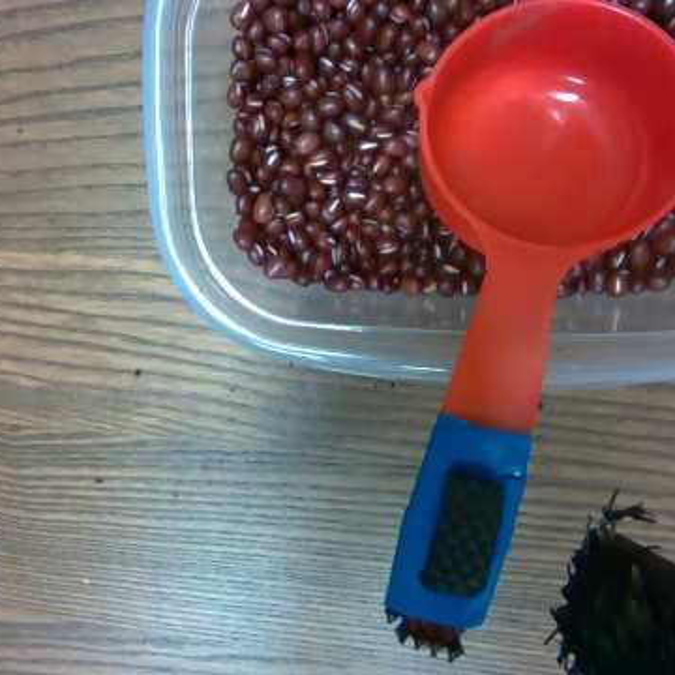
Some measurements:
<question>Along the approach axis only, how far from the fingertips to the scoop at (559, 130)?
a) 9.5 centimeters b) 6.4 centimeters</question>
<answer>a</answer>
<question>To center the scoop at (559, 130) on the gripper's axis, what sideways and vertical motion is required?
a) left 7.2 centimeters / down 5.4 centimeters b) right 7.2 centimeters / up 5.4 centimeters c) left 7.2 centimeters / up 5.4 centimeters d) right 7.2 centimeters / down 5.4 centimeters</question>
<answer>b</answer>
